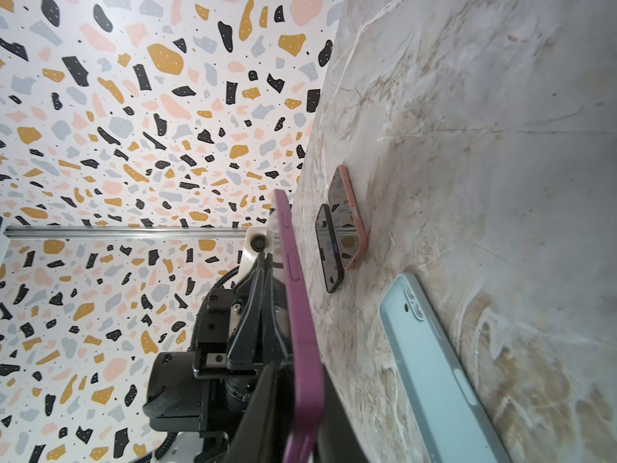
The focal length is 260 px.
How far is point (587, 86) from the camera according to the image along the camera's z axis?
131 mm

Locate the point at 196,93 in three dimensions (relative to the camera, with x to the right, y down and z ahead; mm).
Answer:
(-258, -296, 578)

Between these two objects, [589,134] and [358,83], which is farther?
[358,83]

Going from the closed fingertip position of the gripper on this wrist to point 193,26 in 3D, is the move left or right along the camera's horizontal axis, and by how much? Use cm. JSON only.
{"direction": "left", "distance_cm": 21.4}

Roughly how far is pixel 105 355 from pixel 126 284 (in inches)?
8.05

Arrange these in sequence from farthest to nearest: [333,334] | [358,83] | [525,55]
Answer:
[333,334] > [358,83] > [525,55]

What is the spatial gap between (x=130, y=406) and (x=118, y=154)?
656 mm

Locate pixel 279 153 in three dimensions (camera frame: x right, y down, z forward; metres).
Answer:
(-0.086, -0.210, 0.746)

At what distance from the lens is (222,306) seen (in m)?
0.224

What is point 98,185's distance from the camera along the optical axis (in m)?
0.745

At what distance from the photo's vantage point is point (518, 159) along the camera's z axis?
0.533ft

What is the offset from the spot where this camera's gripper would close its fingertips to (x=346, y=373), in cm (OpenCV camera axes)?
(6.4, 16.1, 32.1)

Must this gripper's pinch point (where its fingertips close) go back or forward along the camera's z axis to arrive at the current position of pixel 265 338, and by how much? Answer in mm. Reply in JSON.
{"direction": "forward", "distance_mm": 103}

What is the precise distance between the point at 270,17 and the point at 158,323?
845 mm

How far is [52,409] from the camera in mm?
669

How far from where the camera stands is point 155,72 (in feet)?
1.744

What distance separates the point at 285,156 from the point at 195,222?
1.403ft

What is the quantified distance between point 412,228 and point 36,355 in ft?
3.453

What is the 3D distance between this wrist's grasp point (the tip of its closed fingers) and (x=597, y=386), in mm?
144

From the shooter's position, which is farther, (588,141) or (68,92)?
(68,92)

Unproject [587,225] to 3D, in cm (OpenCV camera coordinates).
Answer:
(13.4, -0.3, 13.1)

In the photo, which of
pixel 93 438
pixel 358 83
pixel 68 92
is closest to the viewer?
pixel 358 83

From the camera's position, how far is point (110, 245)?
2.923 ft

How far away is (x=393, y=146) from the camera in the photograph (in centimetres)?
29.4

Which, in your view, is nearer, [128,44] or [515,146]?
[515,146]

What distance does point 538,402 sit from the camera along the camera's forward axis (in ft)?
0.497

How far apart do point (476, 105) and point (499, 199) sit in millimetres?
67
